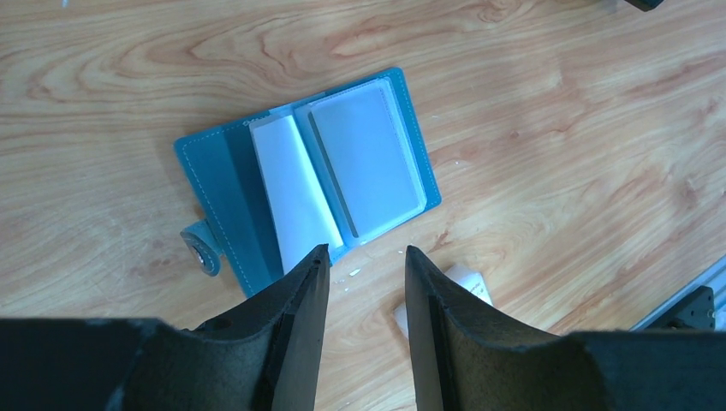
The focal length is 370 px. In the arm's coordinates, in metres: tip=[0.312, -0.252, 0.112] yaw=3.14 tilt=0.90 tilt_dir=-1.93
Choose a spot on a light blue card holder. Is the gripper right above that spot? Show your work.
Light blue card holder: pixel (311, 173)
Where the gripper would land: (309, 227)
Gap right in the picture ~ 0.001 m
Gap up in the picture ~ 0.033 m
Picture right, in the arm's axes = (cos(yaw), sin(yaw)) = (cos(3.14), sin(3.14)) = (-1.000, 0.002)
Picture up, in the arm's axes = (-sin(yaw), cos(yaw)) = (-0.002, -1.000)
Move = gap right * picture right + gap up * picture up = 0.001 * (-1.000, 0.002) + 0.033 * (-0.002, -1.000) = (-0.001, -0.033) m
New position = tip + move = (0.312, -0.252) + (-0.001, -0.033) = (0.311, -0.285) m
Length of the move = sqrt((-0.001)**2 + (-0.033)**2) = 0.033 m
Lined up (within 0.02 m)? 0.033 >= 0.02, so no
